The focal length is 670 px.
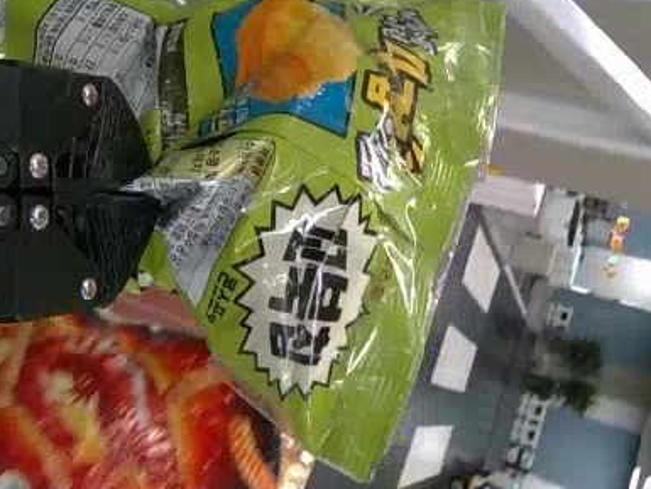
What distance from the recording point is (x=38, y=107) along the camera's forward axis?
0.443ft

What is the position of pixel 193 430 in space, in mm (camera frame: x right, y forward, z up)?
(-57, 307, -82)

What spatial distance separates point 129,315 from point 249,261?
171mm

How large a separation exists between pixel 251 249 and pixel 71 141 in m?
0.045

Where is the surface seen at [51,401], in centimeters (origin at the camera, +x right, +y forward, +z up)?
(-11.5, 29.7, -6.6)

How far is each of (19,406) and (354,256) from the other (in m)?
0.197

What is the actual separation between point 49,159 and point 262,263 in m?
0.051

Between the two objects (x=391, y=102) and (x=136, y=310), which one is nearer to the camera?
(x=391, y=102)

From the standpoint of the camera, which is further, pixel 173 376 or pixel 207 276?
pixel 173 376

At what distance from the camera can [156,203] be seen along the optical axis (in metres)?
0.165

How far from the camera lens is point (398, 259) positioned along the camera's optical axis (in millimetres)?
177

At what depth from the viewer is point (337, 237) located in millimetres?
165

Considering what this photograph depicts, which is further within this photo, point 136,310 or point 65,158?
point 136,310

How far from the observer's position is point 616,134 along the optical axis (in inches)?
13.17

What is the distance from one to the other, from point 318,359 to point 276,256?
0.028 m

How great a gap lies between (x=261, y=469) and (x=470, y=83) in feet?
0.693

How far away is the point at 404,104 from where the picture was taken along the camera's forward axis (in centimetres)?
17.5

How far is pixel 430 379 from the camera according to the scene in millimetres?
5748

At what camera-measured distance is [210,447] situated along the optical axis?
30.9cm

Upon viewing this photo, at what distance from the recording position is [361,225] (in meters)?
0.169

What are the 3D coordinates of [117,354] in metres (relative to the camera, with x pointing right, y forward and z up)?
(-0.091, 0.305, -0.048)
